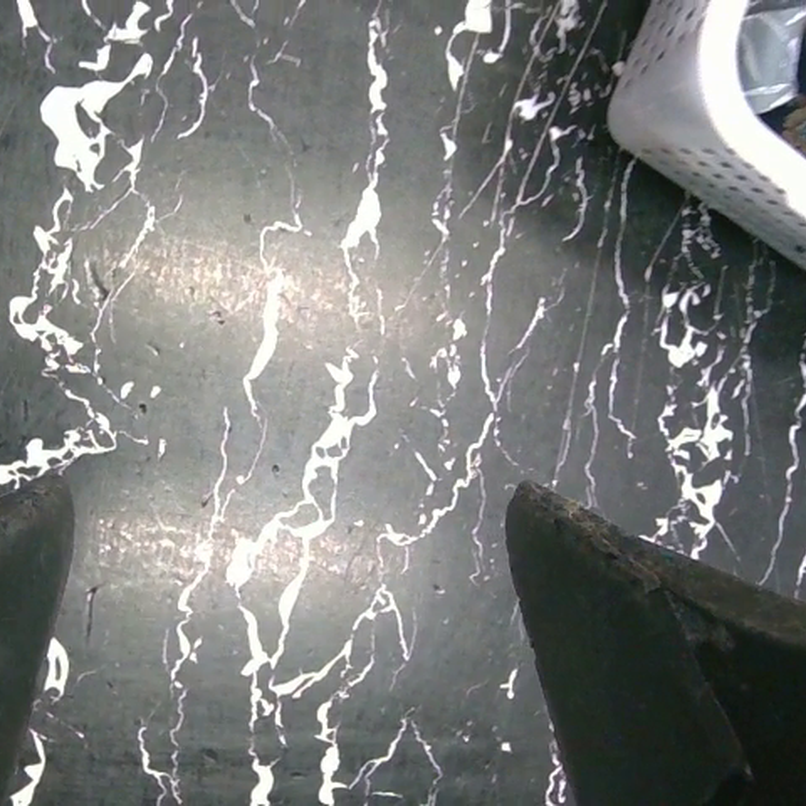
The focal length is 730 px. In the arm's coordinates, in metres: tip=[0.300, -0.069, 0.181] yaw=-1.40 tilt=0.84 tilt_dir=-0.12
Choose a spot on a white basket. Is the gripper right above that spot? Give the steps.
White basket: at (685, 125)
Going straight down, the gripper lands at: (173, 421)
Offset right in the image ~ 0.189 m
Offset up in the image ~ 0.119 m
Image right, in the arm's axes = (cos(yaw), sin(yaw)) = (cos(-1.40), sin(-1.40)) = (0.170, -0.985)
Image up, in the arm's axes = (-sin(yaw), cos(yaw)) = (0.985, 0.170)
Move = offset right * image right + offset up * image up = 0.189 * (0.170, -0.985) + 0.119 * (0.985, 0.170) = (0.149, -0.166) m
New position = tip + move = (0.300, -0.069) + (0.149, -0.166) = (0.449, -0.235) m
Distance to move = sqrt(0.149**2 + (-0.166)**2) = 0.223 m
Lined up (within 0.02 m)? 0.223 >= 0.02, so no
